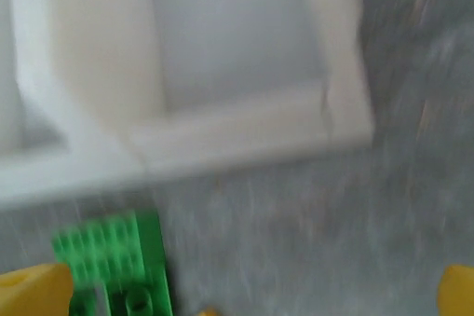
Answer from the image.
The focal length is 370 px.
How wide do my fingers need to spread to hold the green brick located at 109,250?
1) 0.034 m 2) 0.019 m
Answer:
1
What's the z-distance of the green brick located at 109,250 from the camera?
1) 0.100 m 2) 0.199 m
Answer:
2
